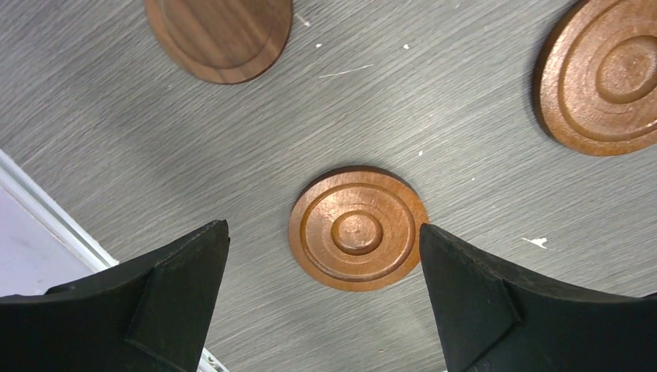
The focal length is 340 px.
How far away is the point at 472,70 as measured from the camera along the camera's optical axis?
218 millimetres

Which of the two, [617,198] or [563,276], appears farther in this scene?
[563,276]

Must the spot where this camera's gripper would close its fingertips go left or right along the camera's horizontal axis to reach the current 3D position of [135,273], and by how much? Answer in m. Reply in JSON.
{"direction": "left", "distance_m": 0.047}

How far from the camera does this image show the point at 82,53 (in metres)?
0.220

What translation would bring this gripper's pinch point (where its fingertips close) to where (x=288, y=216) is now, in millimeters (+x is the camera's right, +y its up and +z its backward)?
(-29, -5, -118)

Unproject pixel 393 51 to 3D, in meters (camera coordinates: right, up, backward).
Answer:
(0.042, 0.088, -0.214)

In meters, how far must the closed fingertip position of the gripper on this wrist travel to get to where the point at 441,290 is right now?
0.055

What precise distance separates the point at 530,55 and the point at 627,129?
3.29 inches

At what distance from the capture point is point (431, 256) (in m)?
0.132

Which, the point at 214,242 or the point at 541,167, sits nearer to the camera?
the point at 214,242

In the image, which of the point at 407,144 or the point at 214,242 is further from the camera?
the point at 407,144

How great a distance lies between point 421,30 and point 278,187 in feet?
0.478

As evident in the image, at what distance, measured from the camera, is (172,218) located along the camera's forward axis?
27.1 centimetres

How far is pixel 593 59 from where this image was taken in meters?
0.203

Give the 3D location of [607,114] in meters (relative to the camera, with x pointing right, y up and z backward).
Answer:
(0.183, 0.048, -0.217)

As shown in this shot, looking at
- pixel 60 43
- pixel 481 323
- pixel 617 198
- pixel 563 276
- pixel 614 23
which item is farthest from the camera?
pixel 563 276

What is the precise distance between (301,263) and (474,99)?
7.00 inches

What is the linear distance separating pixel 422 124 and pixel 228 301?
0.229 meters

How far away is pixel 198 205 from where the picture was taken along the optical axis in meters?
0.266

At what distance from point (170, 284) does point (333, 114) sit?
0.544 feet

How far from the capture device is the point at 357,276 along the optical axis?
27.8 centimetres

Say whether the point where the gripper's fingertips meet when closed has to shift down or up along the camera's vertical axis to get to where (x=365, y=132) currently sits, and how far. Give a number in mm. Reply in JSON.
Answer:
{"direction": "up", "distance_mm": 57}

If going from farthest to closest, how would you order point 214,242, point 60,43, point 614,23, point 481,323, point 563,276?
point 563,276 > point 60,43 > point 614,23 > point 214,242 > point 481,323

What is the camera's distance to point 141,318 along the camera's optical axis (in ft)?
0.267

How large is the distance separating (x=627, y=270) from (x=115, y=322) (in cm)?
36.5

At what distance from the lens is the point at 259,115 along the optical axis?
0.769 feet

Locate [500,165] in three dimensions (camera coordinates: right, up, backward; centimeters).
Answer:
(12.7, 1.7, -24.4)
